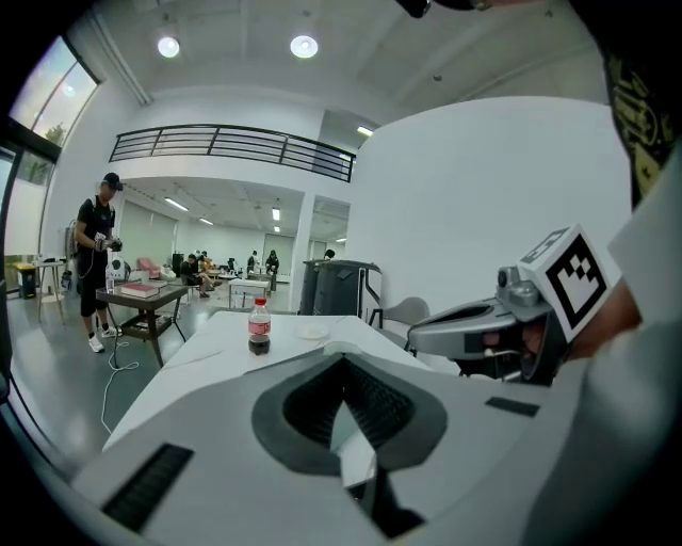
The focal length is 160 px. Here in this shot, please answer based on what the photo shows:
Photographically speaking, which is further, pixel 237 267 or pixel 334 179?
pixel 237 267

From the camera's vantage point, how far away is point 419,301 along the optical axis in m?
1.423

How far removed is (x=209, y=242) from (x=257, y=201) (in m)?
2.803

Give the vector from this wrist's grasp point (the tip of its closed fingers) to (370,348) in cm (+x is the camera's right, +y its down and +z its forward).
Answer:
(9.3, 20.8, 42.1)

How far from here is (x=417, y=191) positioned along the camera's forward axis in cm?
157.1

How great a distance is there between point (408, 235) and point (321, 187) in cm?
218.5

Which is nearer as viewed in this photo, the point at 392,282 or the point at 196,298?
the point at 392,282

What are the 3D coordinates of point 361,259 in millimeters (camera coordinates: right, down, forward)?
(327, -230, 2559)

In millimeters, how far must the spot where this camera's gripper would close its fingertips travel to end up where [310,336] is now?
495

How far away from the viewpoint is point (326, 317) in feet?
2.676

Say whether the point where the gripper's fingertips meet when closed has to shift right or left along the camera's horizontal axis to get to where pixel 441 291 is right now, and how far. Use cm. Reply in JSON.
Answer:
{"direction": "right", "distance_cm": 85.4}

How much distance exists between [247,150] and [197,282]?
3460mm

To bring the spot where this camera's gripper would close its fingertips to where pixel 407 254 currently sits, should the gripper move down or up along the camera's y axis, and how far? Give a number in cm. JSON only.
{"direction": "up", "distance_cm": 26.7}

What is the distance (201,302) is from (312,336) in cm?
419.1

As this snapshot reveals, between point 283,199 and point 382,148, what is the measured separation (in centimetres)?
261.4

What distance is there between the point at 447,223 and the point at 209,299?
5.059 meters

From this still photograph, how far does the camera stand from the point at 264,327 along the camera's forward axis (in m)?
0.392

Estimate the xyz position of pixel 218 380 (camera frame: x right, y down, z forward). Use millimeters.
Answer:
(-270, 235, 264)

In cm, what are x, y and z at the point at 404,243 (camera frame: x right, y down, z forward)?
(70.9, -34.2, 172.5)

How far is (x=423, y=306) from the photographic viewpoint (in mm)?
1356

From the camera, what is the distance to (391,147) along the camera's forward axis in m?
2.010

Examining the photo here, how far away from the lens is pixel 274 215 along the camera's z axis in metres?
4.527

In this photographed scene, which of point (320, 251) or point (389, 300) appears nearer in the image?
point (389, 300)

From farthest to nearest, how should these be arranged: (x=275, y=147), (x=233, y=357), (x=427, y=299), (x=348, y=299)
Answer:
(x=275, y=147) > (x=348, y=299) > (x=427, y=299) > (x=233, y=357)

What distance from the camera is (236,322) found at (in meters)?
0.568

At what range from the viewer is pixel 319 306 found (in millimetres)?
1707

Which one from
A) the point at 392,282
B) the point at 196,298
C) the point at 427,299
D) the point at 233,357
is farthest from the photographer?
the point at 196,298
